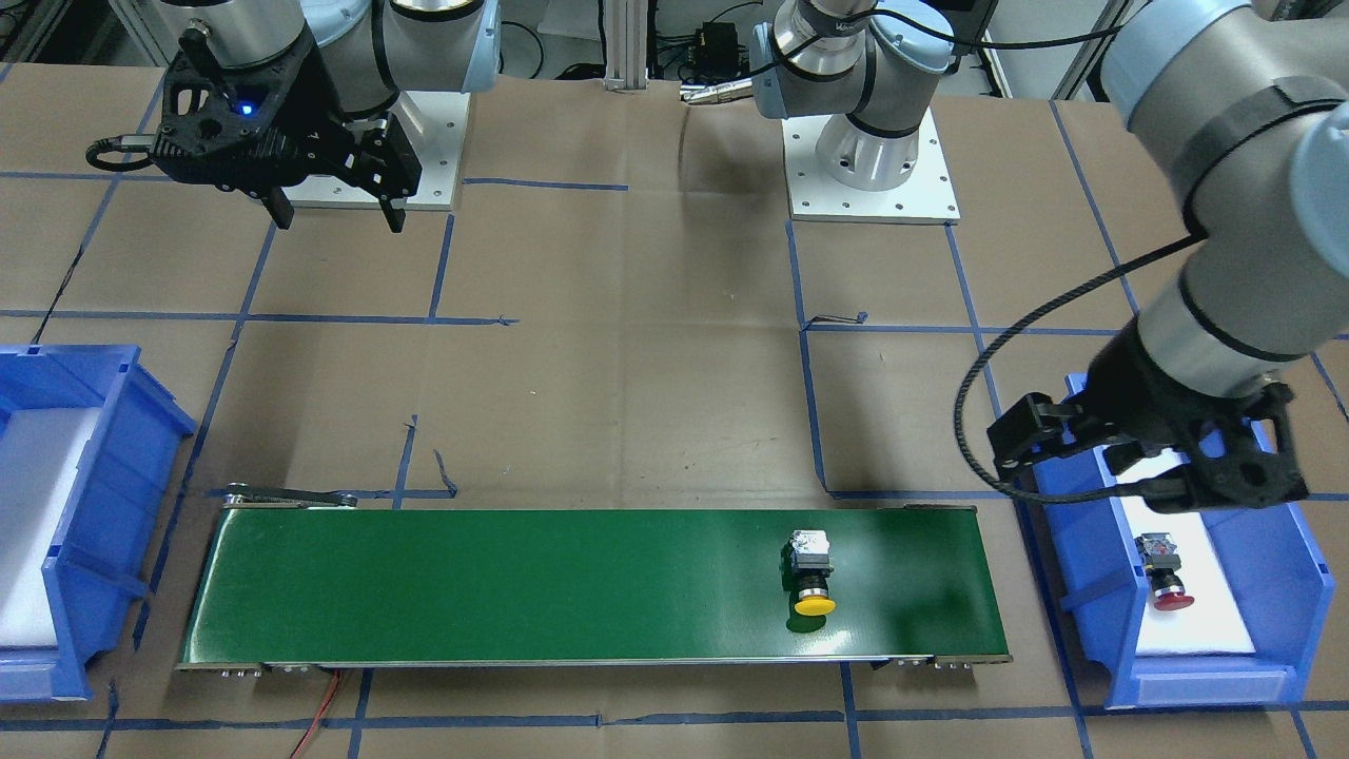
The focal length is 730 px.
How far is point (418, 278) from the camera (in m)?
0.994
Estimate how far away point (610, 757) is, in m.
0.720
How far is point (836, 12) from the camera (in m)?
0.807
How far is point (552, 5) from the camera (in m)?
2.361
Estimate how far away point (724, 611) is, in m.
0.726
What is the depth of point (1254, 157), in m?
0.351
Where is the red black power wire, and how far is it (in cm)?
(328, 702), 72.6 cm
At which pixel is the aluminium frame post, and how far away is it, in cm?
(626, 21), 108.9 cm
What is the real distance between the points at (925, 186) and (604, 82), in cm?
53.0
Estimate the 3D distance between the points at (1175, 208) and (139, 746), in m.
1.497
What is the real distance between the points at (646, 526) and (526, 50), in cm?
198.9
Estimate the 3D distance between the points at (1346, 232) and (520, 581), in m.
0.665
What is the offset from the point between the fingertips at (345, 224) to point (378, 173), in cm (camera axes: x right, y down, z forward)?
4.4, -3.0, -3.9
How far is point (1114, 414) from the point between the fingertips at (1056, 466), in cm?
12.7
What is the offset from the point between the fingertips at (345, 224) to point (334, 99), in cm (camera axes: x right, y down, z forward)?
4.2, -6.0, -10.9
